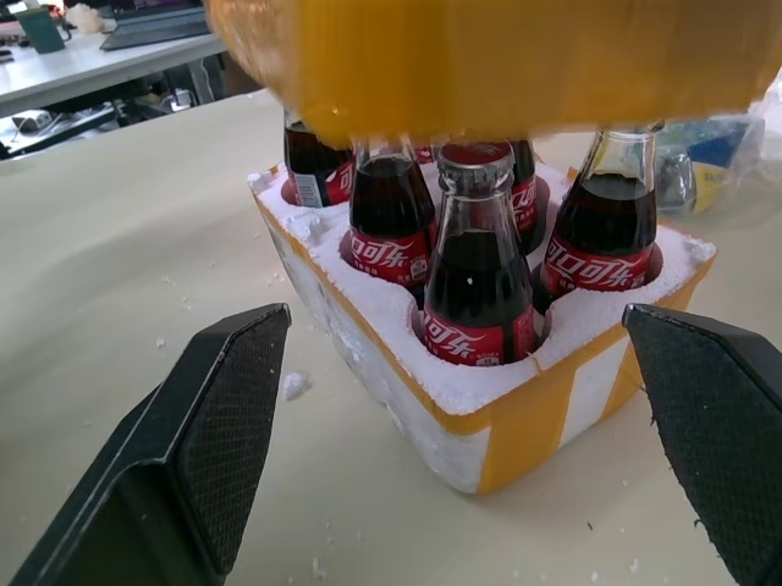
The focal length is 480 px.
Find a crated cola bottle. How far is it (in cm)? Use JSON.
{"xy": [479, 324], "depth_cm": 19.5}
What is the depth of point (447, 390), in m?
0.196
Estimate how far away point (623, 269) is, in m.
0.220
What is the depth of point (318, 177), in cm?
31.5
